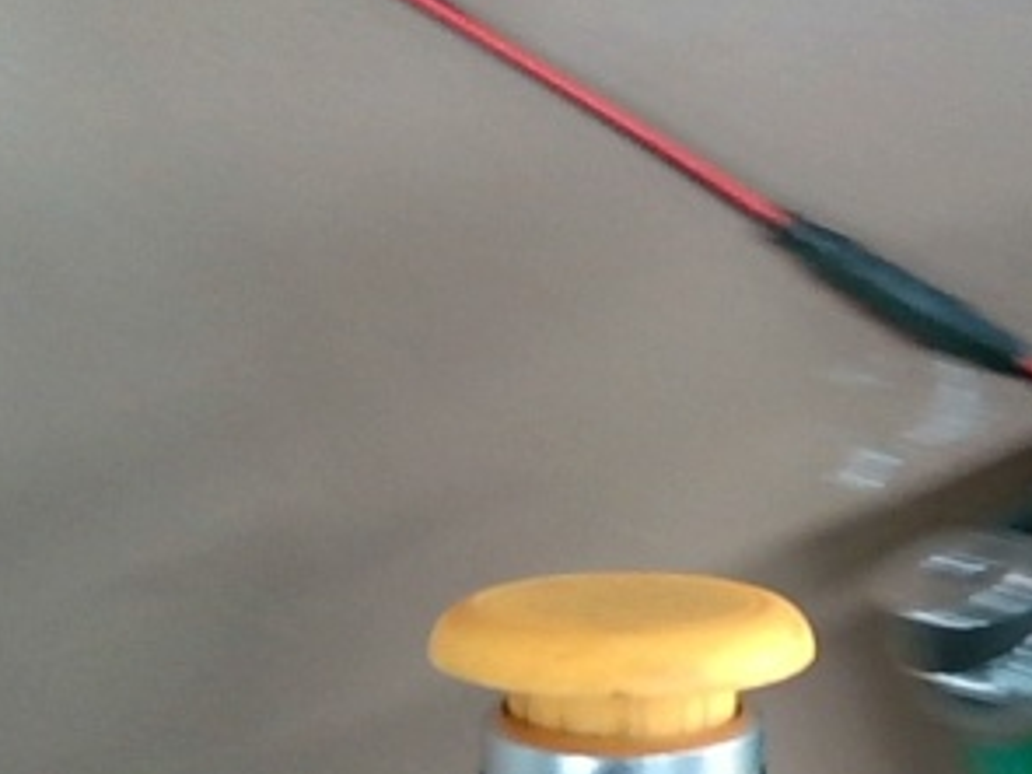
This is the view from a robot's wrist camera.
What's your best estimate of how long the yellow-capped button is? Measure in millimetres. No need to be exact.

It comes to about 39 millimeters.

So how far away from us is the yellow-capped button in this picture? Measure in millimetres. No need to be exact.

It's about 132 millimeters away.

